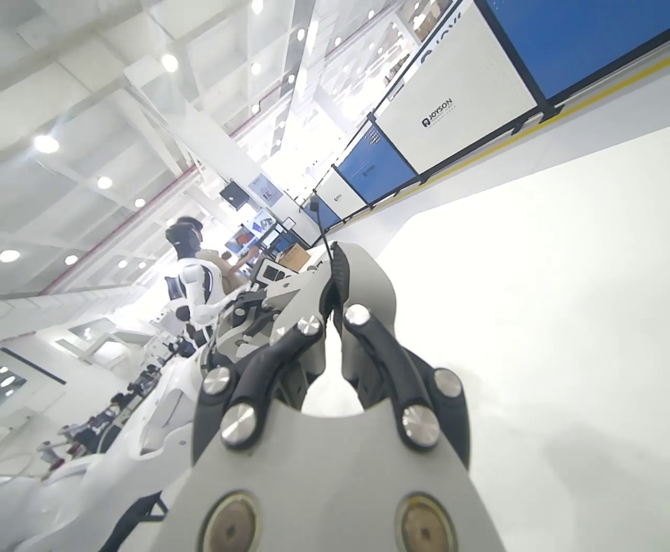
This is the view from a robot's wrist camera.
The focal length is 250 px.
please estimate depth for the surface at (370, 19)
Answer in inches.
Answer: I'd say 245.8 in.
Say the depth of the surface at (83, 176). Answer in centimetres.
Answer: That's 486.8 cm.
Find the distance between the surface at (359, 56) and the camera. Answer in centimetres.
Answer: Maybe 631.3 cm.
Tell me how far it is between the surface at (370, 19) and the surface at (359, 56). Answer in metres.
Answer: Close to 0.956 m.
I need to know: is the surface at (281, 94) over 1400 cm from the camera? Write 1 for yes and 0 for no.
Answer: 0
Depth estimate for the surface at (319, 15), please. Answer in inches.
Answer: 212.5 in from the camera.
